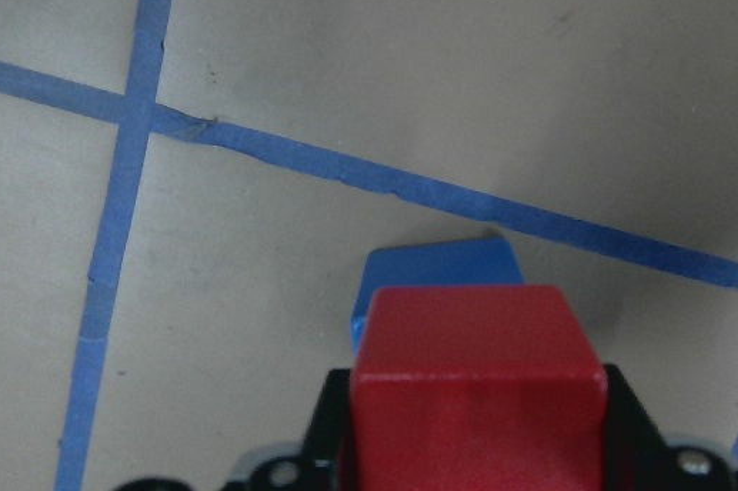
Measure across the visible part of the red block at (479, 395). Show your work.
True size ≈ 4.9 cm
Edge pixels: (351, 395), (605, 395)
Size in pixels = 605 - 351 = 254 px
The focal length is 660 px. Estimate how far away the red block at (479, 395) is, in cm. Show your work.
Distance from the camera = focal length × true size / size in pixels = 660 × 4.9 / 254 = 12.7 cm
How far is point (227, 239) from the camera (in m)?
0.225
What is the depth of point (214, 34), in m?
0.209
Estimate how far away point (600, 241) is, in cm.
22.4
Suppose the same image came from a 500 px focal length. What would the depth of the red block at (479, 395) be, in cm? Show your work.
Distance from the camera = focal length × true size / size in pixels = 500 × 4.9 / 254 = 9.6 cm
